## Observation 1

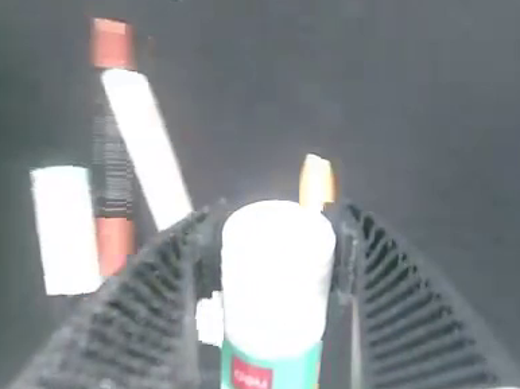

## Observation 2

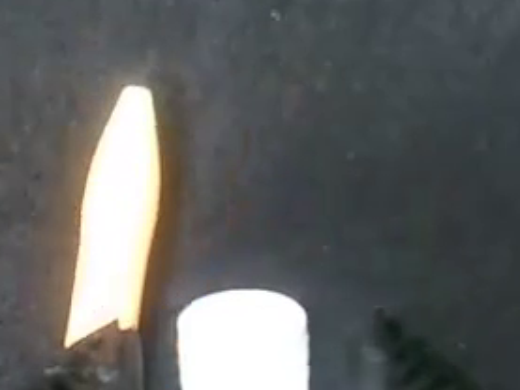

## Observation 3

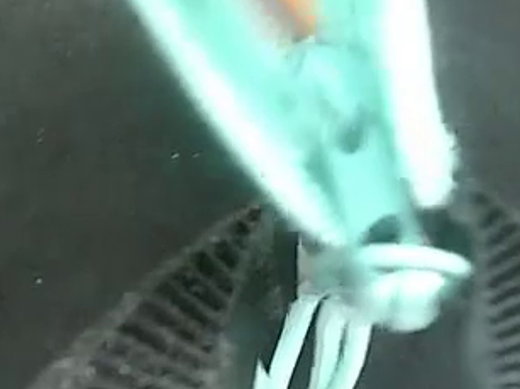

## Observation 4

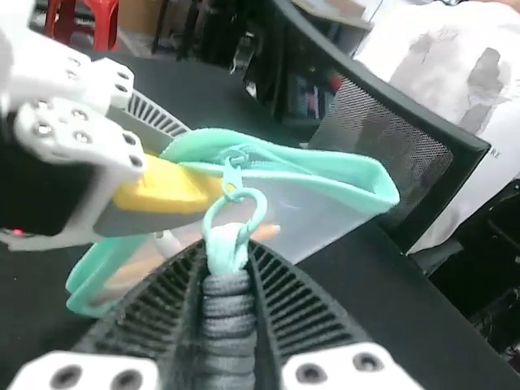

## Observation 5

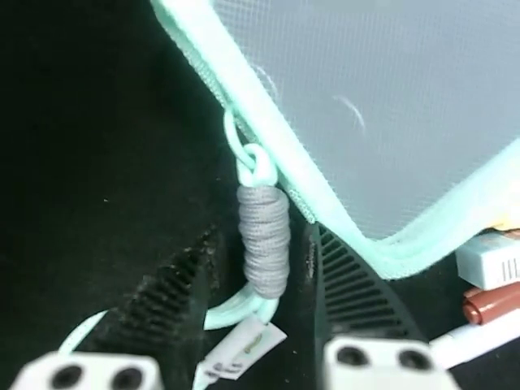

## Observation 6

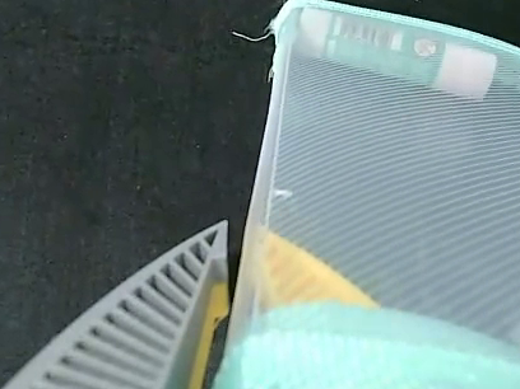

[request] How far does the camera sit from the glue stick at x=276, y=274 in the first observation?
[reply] about 11.3 cm
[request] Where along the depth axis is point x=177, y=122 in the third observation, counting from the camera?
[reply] about 24.9 cm
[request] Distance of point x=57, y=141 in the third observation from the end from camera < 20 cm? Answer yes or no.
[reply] yes
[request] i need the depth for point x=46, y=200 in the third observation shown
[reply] about 23.0 cm
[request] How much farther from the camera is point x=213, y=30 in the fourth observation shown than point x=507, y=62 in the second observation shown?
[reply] 127.4 cm
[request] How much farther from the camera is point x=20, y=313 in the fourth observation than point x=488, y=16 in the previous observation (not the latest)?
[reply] 13.0 cm
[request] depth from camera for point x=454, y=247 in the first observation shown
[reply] about 33.7 cm
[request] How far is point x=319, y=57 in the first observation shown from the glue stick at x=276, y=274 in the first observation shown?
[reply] about 23.6 cm
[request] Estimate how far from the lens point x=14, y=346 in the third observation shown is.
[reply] about 21.9 cm
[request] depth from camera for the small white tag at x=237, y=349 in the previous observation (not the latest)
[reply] about 15.2 cm
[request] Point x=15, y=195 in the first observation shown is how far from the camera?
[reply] about 31.6 cm
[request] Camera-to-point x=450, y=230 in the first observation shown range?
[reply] about 33.7 cm
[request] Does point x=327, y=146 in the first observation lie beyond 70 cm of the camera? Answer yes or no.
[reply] no
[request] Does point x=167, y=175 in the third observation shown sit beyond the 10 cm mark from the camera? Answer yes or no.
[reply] yes
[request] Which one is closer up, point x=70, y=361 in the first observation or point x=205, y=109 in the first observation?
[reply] point x=70, y=361 in the first observation
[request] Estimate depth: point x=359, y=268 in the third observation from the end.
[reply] about 46.4 cm
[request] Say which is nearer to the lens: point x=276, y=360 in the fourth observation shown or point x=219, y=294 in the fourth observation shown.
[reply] point x=276, y=360 in the fourth observation shown
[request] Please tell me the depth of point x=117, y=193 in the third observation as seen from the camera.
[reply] about 23.7 cm
